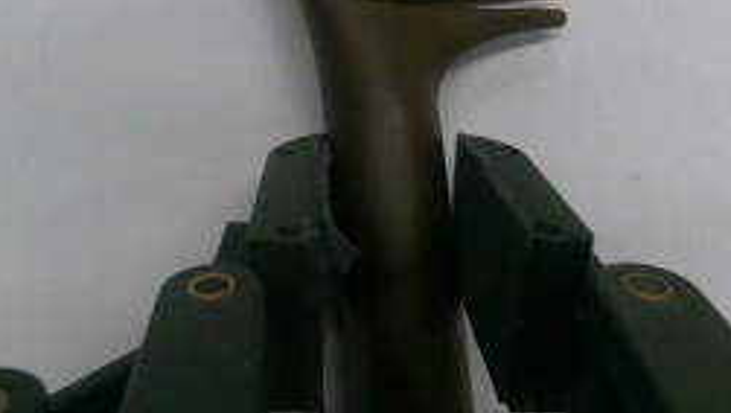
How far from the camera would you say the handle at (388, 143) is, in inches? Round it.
Roughly 4 inches.
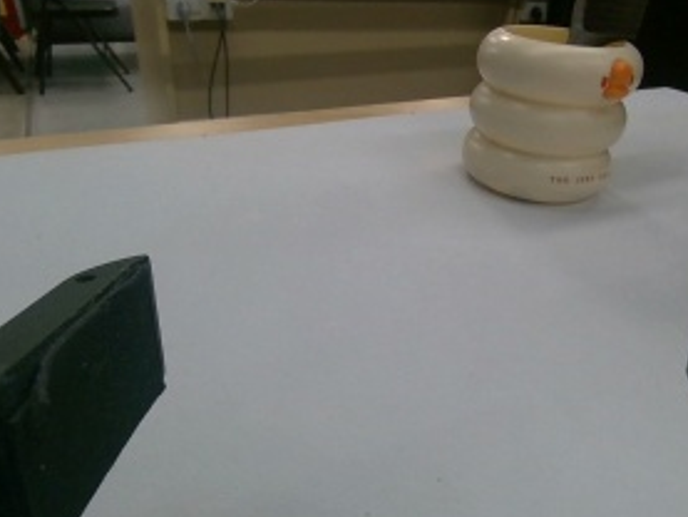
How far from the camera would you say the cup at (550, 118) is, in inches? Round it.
Roughly 13 inches.
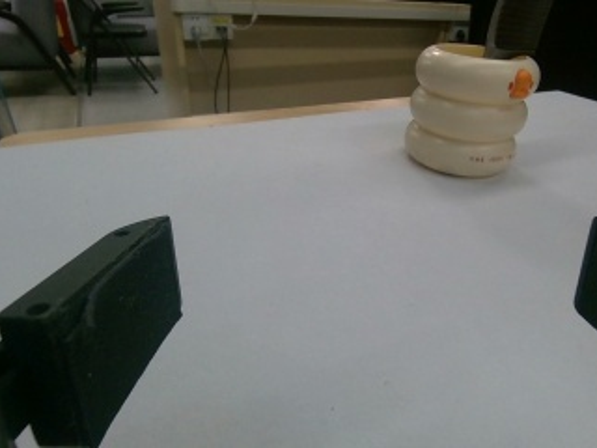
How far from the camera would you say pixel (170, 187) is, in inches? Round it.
Roughly 13 inches.
